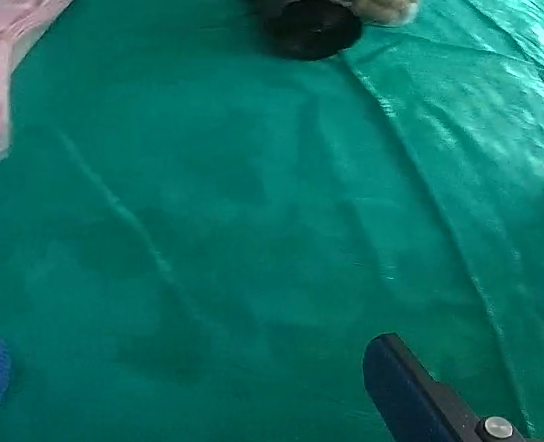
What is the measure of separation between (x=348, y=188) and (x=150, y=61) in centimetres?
11.7

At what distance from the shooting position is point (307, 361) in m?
0.128

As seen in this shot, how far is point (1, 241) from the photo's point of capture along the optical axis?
0.406ft

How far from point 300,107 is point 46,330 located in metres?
0.149

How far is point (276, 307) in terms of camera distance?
13.6 cm

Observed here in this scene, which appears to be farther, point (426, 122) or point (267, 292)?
point (426, 122)

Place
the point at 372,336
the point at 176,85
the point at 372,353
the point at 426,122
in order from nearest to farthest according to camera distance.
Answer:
the point at 372,353, the point at 372,336, the point at 176,85, the point at 426,122

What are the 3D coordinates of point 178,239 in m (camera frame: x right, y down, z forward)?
(-0.032, 0.006, 0.142)

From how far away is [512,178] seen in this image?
0.695ft

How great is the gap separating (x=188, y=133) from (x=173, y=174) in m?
0.024

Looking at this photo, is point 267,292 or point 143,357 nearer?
point 143,357

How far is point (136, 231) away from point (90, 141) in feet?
0.160

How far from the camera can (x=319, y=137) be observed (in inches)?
7.44

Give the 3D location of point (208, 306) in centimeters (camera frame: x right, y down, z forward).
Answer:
(-2.0, 2.7, 13.1)

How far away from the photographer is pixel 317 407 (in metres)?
0.120

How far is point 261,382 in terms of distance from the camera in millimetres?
121

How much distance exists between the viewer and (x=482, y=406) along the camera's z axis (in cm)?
13.1

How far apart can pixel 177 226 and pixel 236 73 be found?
9.8cm

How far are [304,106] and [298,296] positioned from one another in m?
0.100

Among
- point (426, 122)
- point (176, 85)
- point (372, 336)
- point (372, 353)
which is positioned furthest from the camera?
point (426, 122)

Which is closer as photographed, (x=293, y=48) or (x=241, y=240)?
(x=241, y=240)

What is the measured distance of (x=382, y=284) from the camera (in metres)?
0.151

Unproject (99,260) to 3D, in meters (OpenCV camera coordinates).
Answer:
(-0.056, 0.013, 0.130)
